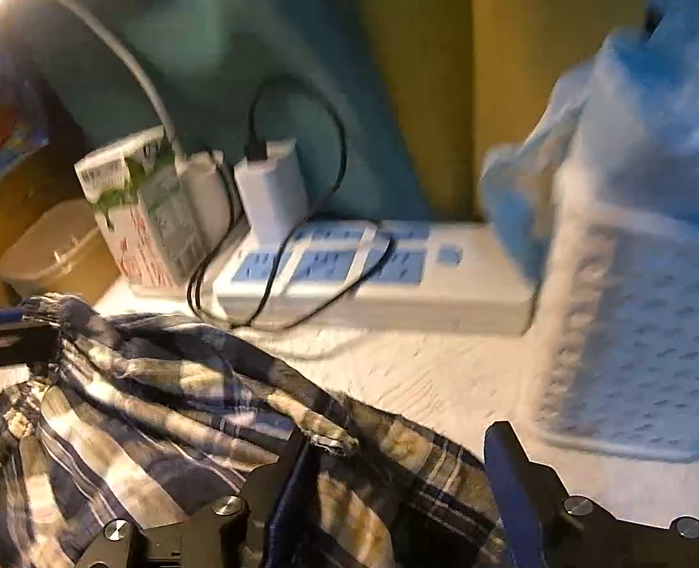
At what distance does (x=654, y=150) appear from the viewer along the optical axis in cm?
7.1

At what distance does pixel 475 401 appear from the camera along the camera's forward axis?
0.537 feet

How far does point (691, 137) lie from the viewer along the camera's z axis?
6.1cm

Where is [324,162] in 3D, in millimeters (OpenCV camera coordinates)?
(-17, -73, 231)

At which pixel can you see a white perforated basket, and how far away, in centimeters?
(676,332), 9.5 centimeters

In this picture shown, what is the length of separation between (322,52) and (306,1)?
3.0 cm

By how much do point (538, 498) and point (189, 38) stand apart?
0.878ft

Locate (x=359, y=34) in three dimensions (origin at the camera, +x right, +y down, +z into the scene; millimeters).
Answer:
(0, -120, 162)

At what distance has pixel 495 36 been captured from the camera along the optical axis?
14.3 centimetres

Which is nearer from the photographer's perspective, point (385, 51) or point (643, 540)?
point (643, 540)

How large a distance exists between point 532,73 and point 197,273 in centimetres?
23.7

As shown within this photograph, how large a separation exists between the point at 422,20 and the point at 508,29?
0.04m

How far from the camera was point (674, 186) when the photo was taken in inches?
2.82

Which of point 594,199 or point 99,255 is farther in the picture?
point 99,255

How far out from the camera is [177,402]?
128 millimetres

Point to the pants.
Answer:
[167, 420]

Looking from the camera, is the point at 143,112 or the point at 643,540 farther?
the point at 143,112

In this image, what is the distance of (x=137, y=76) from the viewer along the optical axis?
228 mm

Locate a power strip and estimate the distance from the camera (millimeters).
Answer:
[371, 287], 204 millimeters

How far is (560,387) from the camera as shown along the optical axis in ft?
0.44
